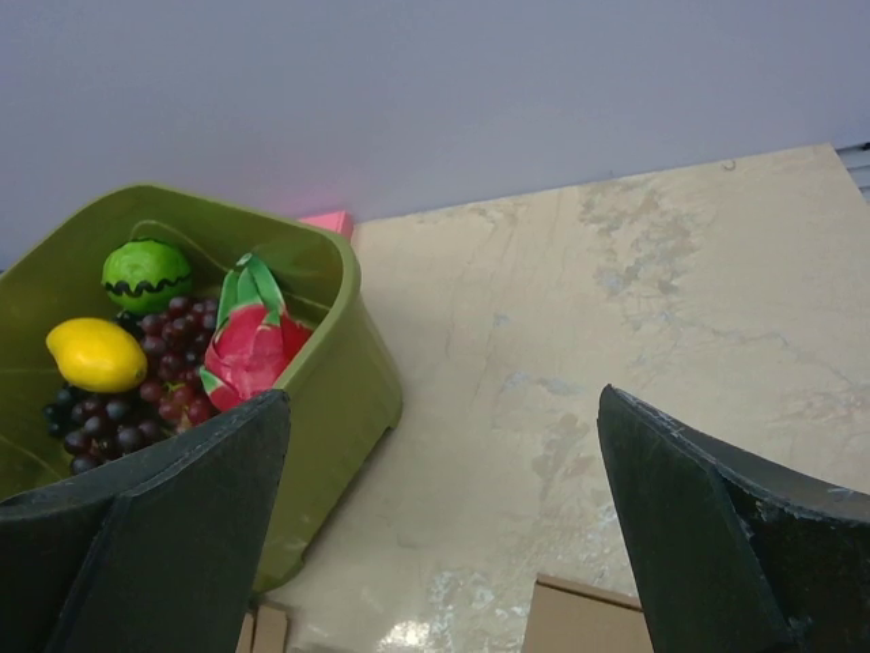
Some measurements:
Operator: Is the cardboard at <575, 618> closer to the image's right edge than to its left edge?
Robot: Yes
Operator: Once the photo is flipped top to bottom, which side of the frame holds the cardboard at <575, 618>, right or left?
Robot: Right
